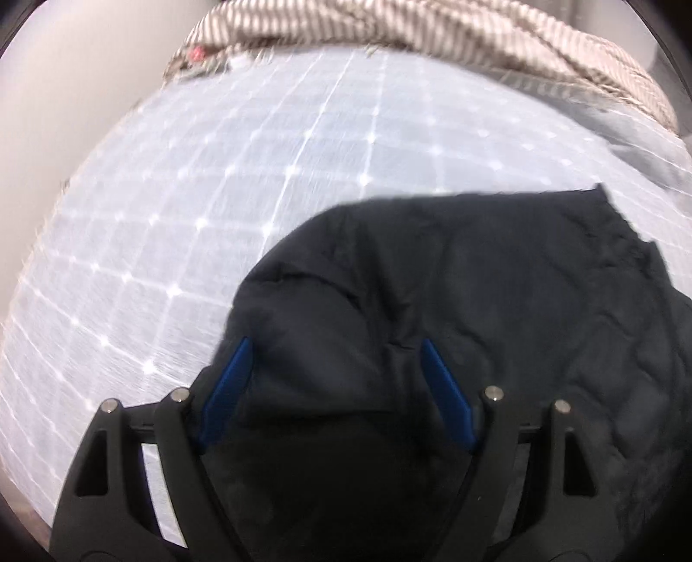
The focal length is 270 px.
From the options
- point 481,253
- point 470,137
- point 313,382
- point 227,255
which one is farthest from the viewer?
point 470,137

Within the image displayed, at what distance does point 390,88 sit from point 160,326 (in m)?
0.409

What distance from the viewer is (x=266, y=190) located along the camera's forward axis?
225mm

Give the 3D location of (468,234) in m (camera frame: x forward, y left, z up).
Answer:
(0.154, -0.086, 0.027)

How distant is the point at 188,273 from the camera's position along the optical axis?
192 millimetres

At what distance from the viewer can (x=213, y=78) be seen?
0.406 meters

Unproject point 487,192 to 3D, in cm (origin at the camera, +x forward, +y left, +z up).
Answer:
(21.1, -14.4, 7.9)

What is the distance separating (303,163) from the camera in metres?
0.238

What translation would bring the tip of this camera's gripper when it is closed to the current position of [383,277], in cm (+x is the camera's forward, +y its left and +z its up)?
(1.5, -2.8, 3.4)

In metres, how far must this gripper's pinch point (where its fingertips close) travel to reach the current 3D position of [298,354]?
0.021

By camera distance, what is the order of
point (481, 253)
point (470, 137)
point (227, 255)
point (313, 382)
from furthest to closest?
point (470, 137)
point (227, 255)
point (481, 253)
point (313, 382)

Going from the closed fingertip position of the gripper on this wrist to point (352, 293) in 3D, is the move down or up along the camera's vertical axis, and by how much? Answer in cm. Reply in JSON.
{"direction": "up", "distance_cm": 2.5}

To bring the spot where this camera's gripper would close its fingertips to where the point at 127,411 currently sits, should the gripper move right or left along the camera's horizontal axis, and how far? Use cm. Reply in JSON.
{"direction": "left", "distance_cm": 7.1}

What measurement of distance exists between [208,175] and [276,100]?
0.170 metres

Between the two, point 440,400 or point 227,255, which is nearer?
point 440,400

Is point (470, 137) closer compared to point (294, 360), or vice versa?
point (294, 360)

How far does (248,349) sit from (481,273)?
5.30 inches

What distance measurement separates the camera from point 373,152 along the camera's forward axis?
0.240 meters

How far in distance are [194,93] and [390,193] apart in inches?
18.30

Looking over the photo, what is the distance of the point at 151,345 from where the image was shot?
0.166m

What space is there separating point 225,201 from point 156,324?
125 millimetres

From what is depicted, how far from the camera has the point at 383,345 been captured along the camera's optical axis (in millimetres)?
133

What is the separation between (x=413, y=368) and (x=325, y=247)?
8.2cm

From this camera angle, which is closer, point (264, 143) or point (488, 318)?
point (488, 318)

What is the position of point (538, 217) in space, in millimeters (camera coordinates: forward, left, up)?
(159, -160, 46)

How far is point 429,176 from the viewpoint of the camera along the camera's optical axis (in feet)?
0.727

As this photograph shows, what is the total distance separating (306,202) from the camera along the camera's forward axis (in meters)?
0.215
